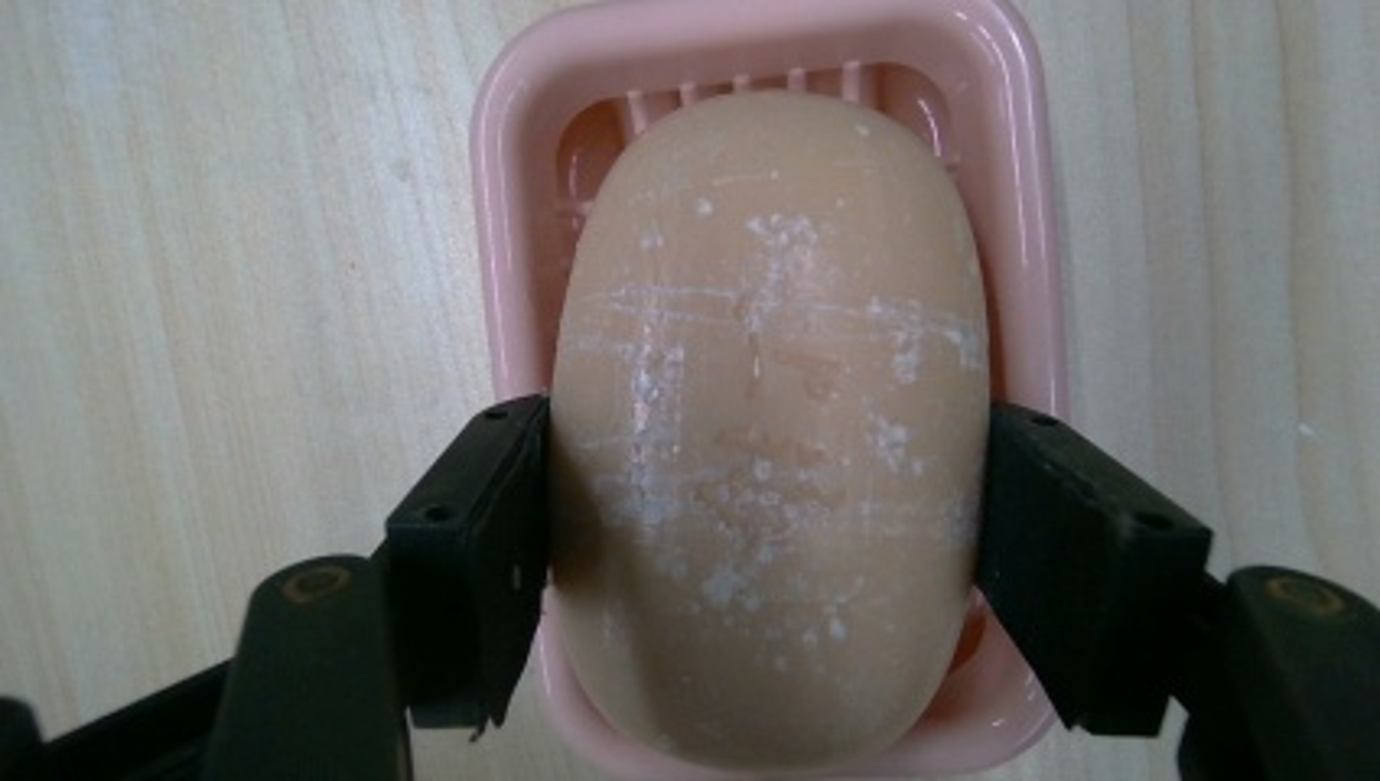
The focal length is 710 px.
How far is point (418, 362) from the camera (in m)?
0.145
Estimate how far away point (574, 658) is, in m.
0.088
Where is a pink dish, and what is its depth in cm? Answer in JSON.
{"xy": [932, 60], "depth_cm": 10.3}
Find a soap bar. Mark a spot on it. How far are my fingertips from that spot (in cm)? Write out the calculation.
Where the fingertips would meet: at (744, 431), depth ~ 11.2 cm
Soap bar: at (769, 385), depth ~ 7.3 cm
Forward = object depth - fingertip depth = 7.3 - 11.2 = -3.9 cm
Right of the fingertips ~ 0.0 cm
Down from the fingertips ~ -0.7 cm
Total distance = sqrt(forward**2 + right**2 + down**2) = sqrt((-3.9)**2 + 0.0**2 + (-0.7)**2) = 4.0 cm
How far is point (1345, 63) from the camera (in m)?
0.124
